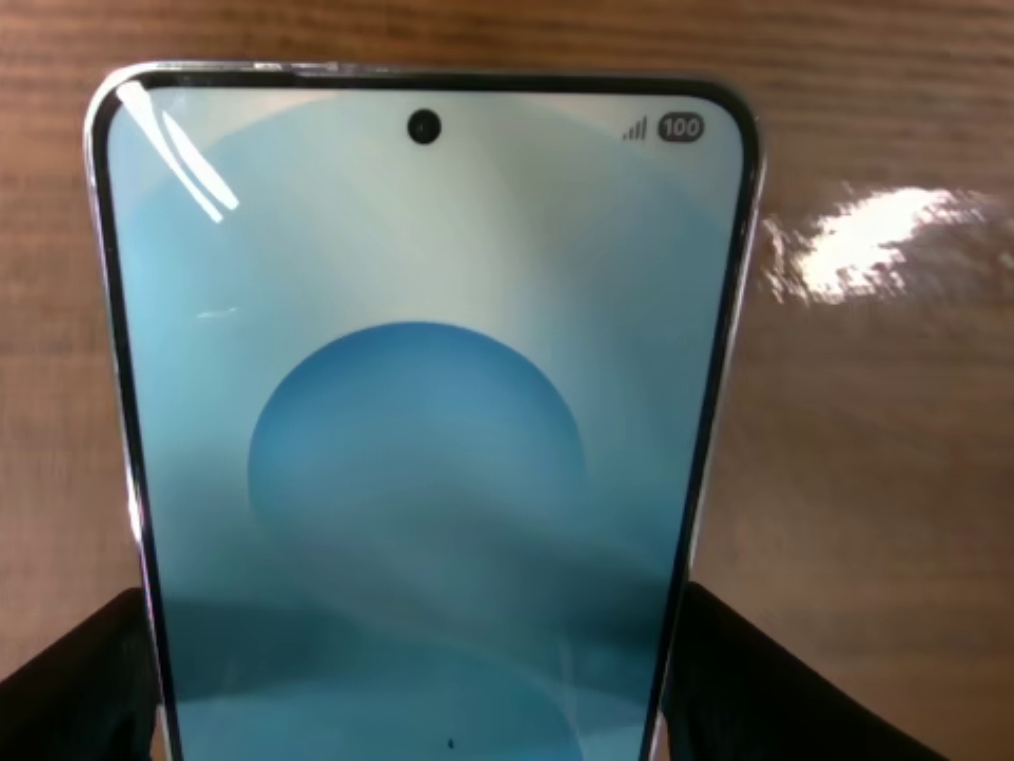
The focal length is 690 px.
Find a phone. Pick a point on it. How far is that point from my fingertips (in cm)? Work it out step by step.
Where the fingertips would meet: at (405, 624), depth ~ 9.5 cm
Phone: at (421, 252), depth ~ 7.5 cm
Ahead = object depth - fingertip depth = 7.5 - 9.5 = -2.0 cm
Right of the fingertips ~ 0.2 cm
Down from the fingertips ~ -4.8 cm
Straight-line distance = sqrt(ahead**2 + right**2 + down**2) = sqrt((-2.0)**2 + 0.2**2 + (-4.8)**2) = 5.2 cm
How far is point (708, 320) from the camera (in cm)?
7.7
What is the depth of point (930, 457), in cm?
12.2
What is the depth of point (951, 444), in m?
0.12
